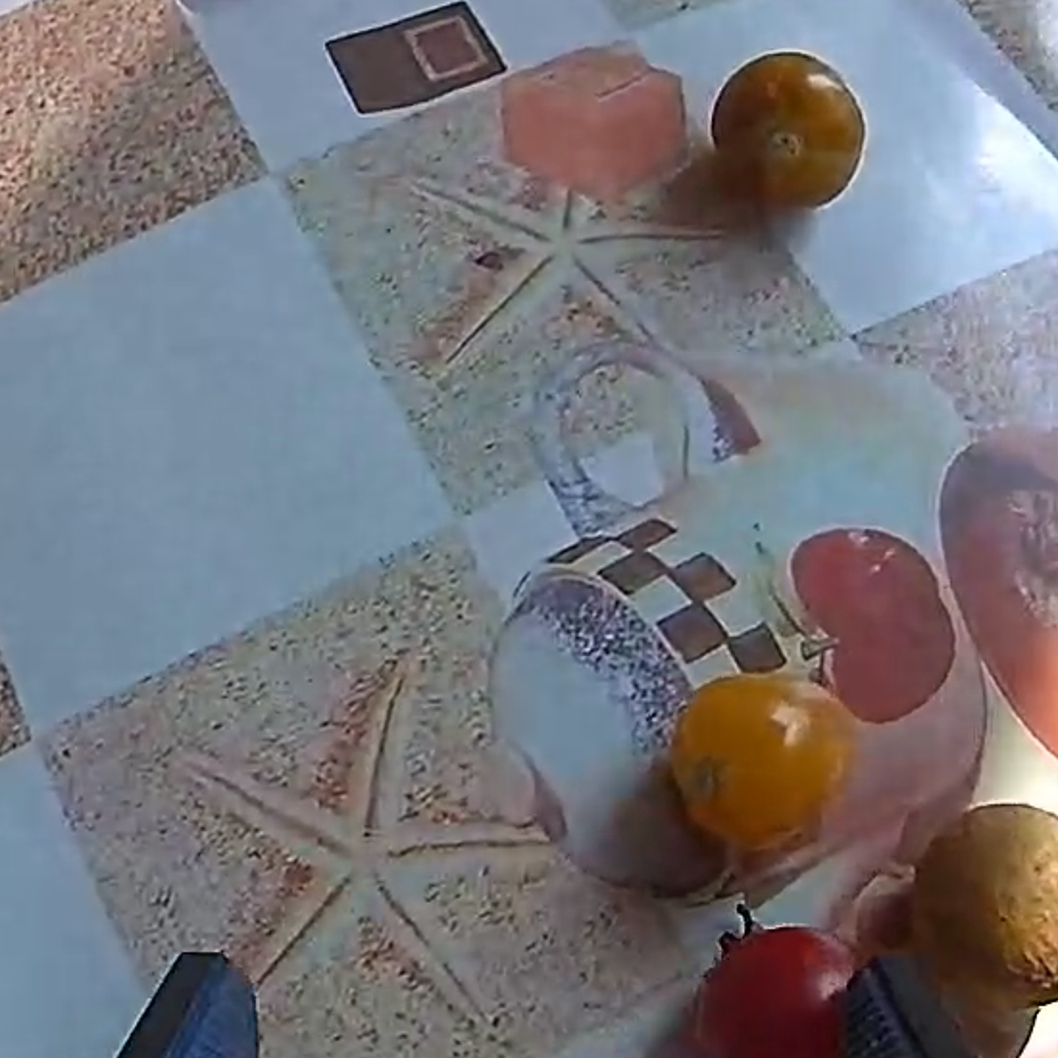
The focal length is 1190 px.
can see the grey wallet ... No
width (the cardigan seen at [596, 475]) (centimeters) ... Cardigan not visible
the yellow tomato seen at [760, 755] aperture needed (centimeters) ... 2.0
